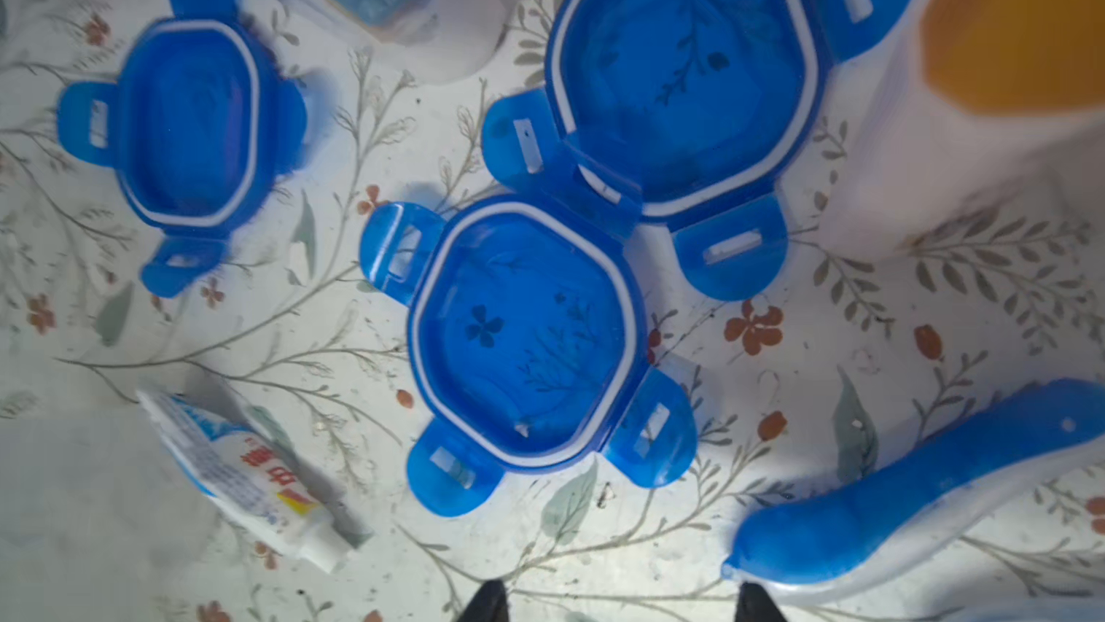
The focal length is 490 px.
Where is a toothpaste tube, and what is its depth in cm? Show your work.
Pixel: (230, 463)
Edge pixels: (159, 391), (335, 567)
Size in the image = √((335 - 159)² + (567 - 391)²) = 249 px
Physical size ≈ 9.6 cm
Distance = focal length · physical size / size in the image = 490 · 9.6 / 249 = 18.9 cm
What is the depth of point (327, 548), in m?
0.18
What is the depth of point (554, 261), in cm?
16.5
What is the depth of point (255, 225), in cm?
20.1
